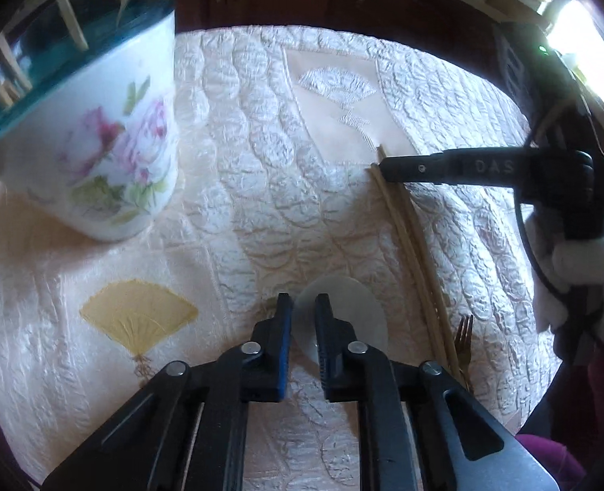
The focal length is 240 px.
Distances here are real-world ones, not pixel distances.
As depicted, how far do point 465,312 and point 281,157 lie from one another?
172mm

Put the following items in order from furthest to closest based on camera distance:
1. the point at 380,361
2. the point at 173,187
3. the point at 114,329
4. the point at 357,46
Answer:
the point at 357,46, the point at 173,187, the point at 114,329, the point at 380,361

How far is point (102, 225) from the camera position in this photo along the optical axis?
0.099 m

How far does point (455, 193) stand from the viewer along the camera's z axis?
18.5 centimetres

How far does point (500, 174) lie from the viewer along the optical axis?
0.074 meters

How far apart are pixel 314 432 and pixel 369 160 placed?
0.608ft

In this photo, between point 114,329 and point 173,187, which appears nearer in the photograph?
point 114,329

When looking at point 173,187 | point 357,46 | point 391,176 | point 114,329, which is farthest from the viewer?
point 357,46

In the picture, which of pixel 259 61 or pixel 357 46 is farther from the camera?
pixel 357 46

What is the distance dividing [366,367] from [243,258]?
0.087 meters

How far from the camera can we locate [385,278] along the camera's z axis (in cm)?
14.1

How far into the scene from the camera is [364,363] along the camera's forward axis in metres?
0.070

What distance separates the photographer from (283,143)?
0.546 feet

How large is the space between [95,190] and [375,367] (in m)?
0.128

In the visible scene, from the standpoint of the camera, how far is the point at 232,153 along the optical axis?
156mm

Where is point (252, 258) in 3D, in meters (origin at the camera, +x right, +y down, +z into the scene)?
(-0.027, 0.007, 0.131)

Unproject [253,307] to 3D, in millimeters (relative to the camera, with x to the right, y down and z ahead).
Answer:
(-25, 32, 121)

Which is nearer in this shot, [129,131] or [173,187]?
[129,131]

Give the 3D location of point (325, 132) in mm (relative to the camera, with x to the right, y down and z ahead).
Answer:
(19, -89, 178)

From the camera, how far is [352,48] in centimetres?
18.7

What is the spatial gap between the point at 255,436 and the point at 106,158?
0.142 metres

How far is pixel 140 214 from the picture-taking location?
11.7 cm

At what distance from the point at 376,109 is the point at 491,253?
170 mm
